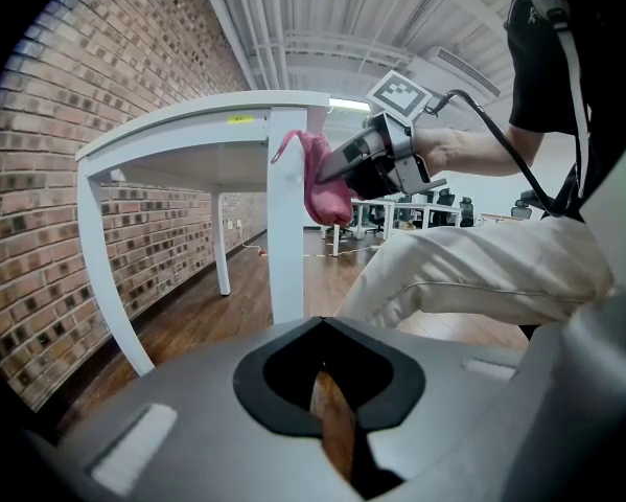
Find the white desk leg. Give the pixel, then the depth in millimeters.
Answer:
(286, 230), 206 millimeters

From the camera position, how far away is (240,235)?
6.683ft

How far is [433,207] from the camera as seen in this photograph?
1747 millimetres

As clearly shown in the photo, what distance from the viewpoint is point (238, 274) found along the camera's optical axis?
4.402 feet

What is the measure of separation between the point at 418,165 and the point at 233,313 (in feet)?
3.336

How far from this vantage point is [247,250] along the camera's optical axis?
2.071 meters

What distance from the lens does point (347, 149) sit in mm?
175

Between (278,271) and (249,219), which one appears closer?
(278,271)

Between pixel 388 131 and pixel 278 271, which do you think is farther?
pixel 278 271

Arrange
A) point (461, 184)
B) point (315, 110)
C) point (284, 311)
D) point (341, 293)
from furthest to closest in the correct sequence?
point (461, 184), point (341, 293), point (284, 311), point (315, 110)

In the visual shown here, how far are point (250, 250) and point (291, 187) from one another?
6.754 ft

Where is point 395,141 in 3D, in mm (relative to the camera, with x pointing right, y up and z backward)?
(94, 124, -143)

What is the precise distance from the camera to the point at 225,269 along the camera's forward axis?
0.972 meters

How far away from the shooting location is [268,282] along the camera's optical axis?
48.66 inches

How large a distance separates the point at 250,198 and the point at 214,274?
1.451m

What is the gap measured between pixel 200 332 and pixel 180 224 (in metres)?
0.720

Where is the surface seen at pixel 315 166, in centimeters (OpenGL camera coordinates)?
(0.2, 10.9, -18.7)

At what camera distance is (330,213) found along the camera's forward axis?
0.215 meters
